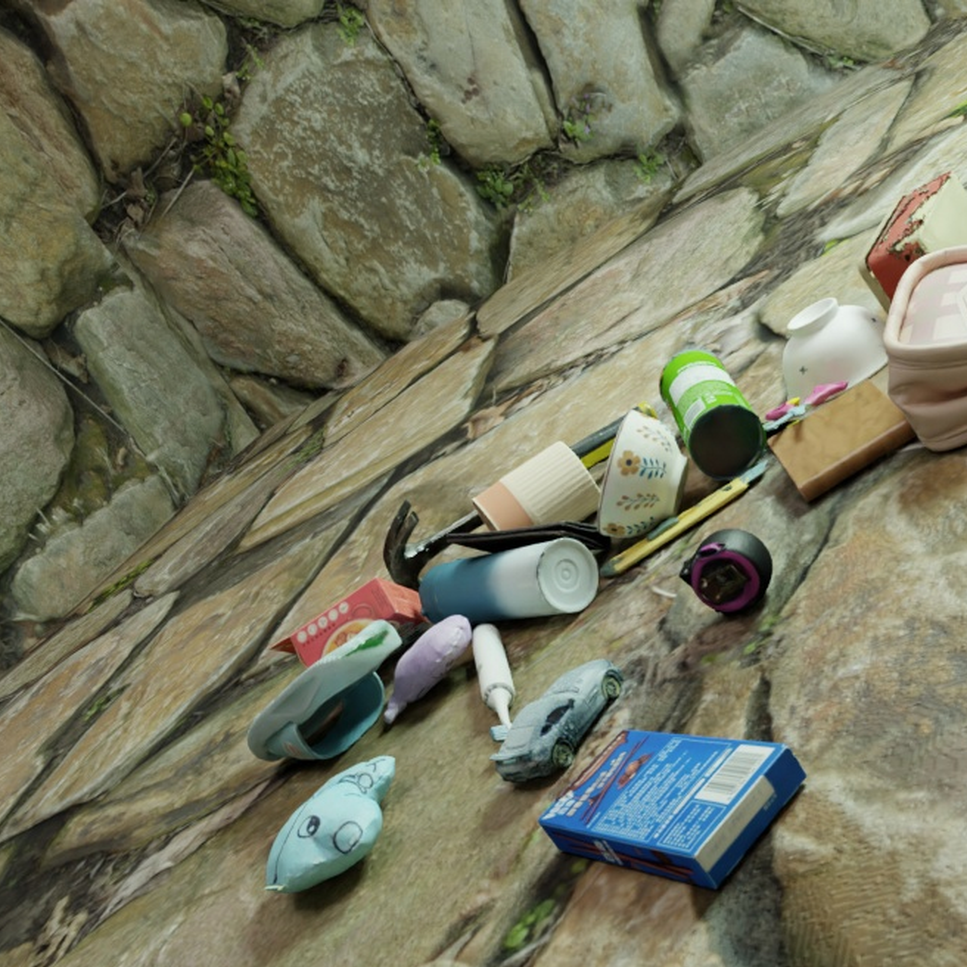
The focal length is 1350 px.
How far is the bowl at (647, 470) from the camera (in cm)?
118.7
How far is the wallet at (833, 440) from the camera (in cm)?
107.4
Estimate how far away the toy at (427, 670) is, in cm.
118.4
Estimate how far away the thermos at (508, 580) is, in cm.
122.0
